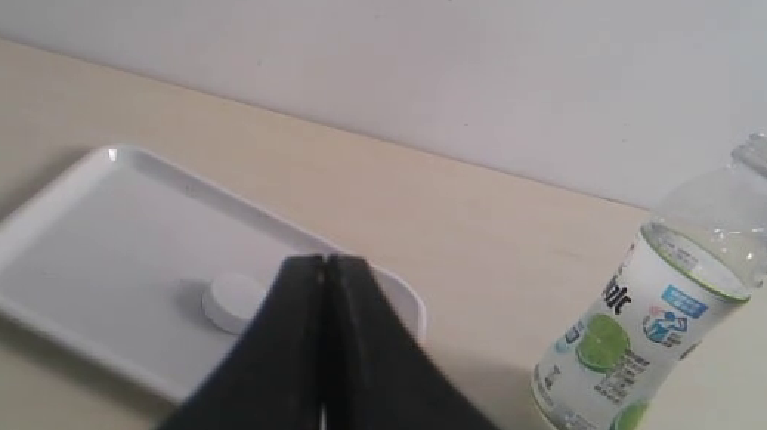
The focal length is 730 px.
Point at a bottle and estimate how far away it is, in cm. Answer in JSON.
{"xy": [661, 321], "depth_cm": 41.8}
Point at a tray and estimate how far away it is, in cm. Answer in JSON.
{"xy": [48, 244], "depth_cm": 42.6}
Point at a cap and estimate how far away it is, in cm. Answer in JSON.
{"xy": [231, 300], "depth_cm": 43.1}
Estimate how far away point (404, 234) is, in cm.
61.0
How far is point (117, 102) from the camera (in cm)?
60.3
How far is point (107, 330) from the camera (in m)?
0.39
